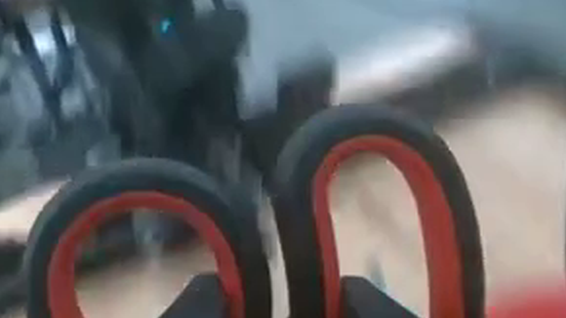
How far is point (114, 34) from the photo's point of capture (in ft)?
1.276

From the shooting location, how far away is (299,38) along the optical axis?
3194 mm

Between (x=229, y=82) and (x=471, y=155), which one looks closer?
(x=229, y=82)

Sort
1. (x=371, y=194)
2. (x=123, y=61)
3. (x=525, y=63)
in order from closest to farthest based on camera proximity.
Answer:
(x=123, y=61) < (x=371, y=194) < (x=525, y=63)

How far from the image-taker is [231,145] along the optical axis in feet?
1.330

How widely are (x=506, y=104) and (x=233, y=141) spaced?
0.352 m

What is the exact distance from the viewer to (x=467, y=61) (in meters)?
0.706

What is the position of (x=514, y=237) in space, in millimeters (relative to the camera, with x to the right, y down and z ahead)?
(173, 60, 496)

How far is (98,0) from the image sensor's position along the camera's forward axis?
37.2cm

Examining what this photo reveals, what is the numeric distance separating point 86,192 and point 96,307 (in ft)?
1.497

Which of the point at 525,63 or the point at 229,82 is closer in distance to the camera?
the point at 229,82

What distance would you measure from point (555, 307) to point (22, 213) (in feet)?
1.677

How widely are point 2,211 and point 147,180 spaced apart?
640mm

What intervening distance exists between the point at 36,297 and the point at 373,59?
28.41 inches

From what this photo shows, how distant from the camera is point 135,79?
39.7 centimetres

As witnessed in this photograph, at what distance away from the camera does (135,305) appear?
510mm

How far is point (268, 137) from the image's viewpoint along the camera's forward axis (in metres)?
0.399

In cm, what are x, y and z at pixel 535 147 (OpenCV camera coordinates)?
(21.9, -0.9, 58.5)

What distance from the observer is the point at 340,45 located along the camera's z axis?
3021mm

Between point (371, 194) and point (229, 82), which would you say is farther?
point (371, 194)

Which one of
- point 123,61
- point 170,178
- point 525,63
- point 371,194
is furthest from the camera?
point 525,63

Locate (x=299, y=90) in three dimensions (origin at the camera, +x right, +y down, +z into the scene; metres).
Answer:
(0.009, -0.043, 0.414)

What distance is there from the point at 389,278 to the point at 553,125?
0.768 feet
